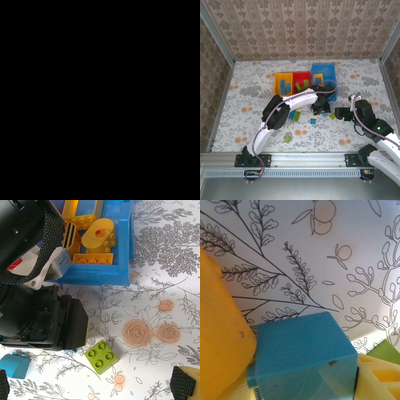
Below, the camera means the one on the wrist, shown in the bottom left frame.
Give your best guess for how wide the green lego near (101,356) is. Answer in m. Return JSON.
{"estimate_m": 0.031}
Camera-to-green lego near (101,356) range? Answer in m. Return JSON.
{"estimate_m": 0.251}
how far away is the blue curved lego near (14,365) from the camera in this shot
Answer in m. Return JSON.
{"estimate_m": 0.268}
